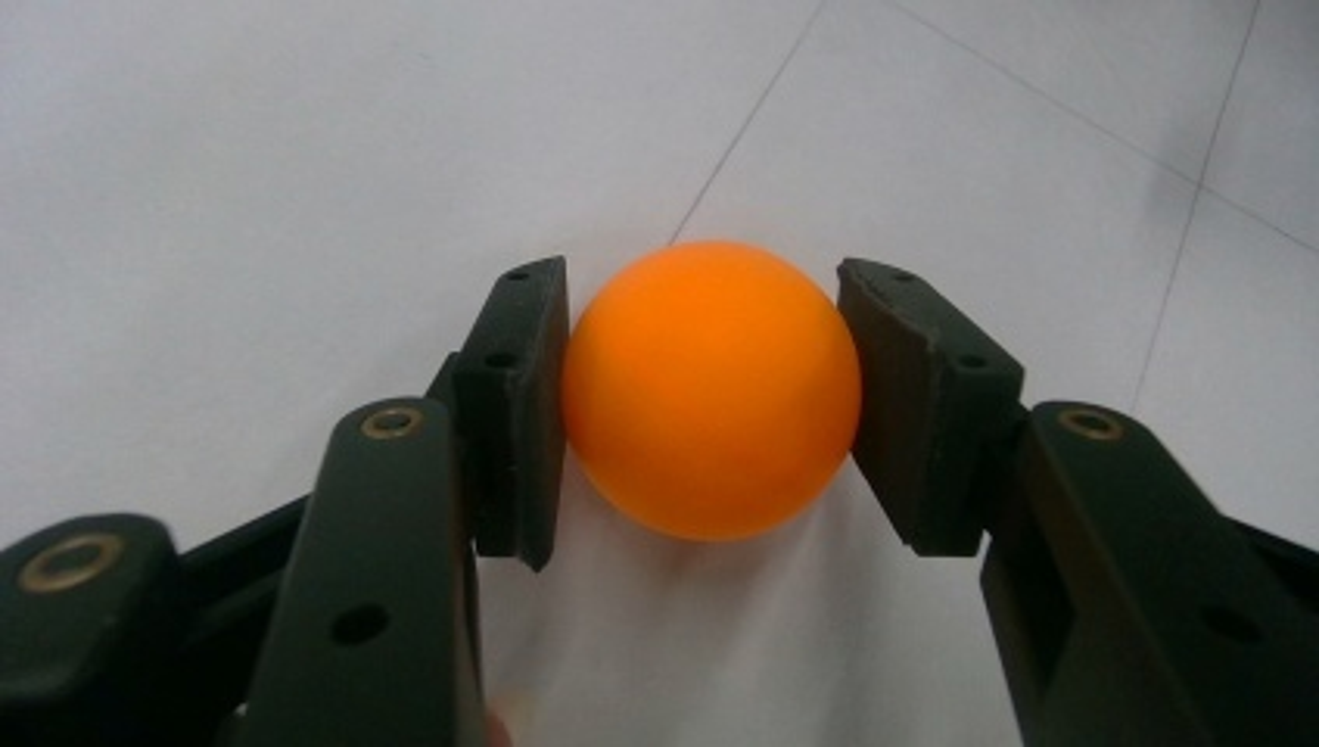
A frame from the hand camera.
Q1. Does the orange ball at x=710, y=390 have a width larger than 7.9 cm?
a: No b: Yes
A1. a

